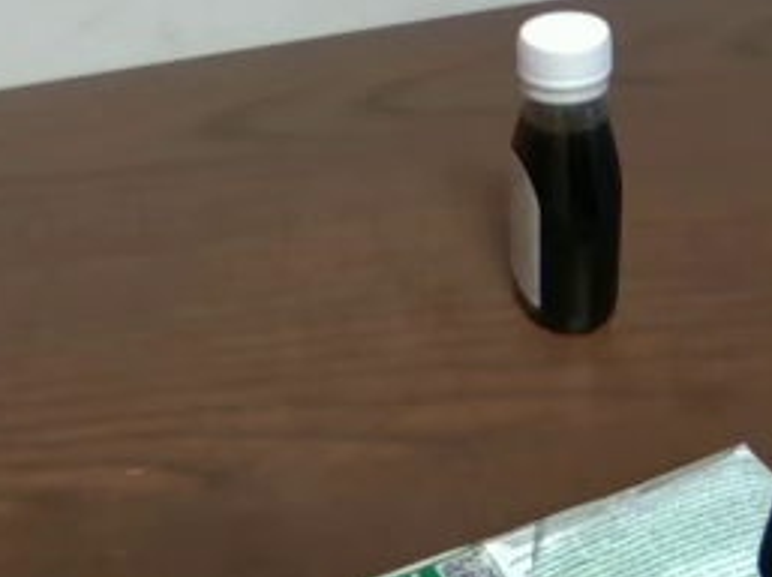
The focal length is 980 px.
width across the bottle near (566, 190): 3 centimetres
